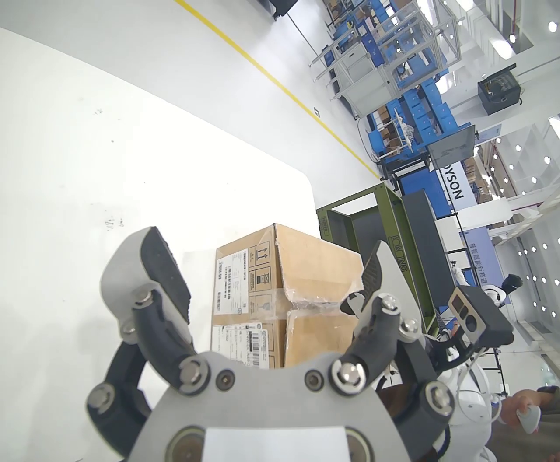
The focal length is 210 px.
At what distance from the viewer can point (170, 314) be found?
7.5 centimetres

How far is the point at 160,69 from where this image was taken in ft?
3.911

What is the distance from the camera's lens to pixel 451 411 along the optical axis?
5.6cm

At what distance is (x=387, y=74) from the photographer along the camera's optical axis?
337.4 centimetres

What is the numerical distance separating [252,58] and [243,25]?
44.8cm

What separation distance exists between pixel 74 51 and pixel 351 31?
3634 mm

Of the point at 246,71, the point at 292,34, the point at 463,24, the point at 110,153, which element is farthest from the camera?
the point at 463,24

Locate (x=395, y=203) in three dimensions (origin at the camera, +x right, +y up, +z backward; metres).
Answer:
(0.692, 0.168, -1.165)

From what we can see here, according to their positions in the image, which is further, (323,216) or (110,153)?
(323,216)

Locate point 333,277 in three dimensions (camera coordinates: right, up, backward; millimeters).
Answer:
(110, -80, -377)

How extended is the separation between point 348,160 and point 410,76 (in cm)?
243.8

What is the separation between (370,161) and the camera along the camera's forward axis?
432.0cm

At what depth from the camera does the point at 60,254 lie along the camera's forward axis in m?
0.250

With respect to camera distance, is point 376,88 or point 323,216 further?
point 376,88

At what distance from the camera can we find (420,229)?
49.24 inches

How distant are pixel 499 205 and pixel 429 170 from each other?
1.734 metres

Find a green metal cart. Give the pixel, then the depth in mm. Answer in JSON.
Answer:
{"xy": [372, 218], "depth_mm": 1306}

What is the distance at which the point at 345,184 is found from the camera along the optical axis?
2.969 m
